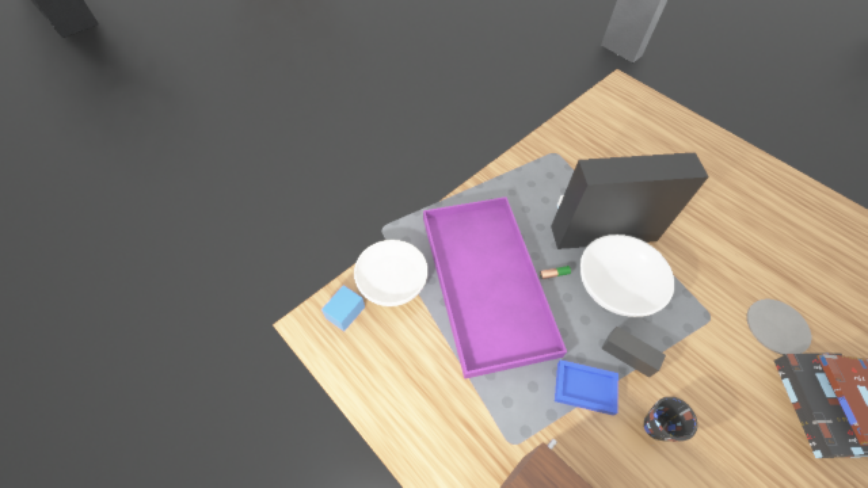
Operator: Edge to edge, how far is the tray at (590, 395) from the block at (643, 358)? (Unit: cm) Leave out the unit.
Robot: 2.8
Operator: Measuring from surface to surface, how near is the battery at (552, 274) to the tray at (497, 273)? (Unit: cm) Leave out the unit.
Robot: 1.1
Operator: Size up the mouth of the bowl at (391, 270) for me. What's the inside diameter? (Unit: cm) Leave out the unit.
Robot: 11.1
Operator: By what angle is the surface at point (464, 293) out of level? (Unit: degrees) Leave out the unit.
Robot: 0
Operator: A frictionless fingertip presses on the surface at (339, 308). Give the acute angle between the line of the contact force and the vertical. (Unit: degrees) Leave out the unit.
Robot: 1
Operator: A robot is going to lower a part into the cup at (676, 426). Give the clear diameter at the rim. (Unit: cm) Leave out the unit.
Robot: 4.8
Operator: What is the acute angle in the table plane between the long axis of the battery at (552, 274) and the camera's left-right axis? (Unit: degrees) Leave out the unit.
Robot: 12
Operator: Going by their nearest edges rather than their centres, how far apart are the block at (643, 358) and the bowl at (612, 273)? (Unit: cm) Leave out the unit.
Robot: 2.1
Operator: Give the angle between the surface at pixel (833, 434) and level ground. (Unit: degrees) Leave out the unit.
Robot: 1
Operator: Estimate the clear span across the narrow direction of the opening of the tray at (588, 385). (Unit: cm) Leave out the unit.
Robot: 4.4
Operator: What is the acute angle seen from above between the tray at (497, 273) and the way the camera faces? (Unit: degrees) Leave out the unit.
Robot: 14
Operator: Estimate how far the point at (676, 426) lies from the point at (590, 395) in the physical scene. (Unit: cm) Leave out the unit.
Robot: 11.4
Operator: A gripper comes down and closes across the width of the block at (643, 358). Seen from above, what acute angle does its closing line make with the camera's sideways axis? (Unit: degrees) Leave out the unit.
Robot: 56
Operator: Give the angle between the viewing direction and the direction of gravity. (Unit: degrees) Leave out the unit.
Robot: 33
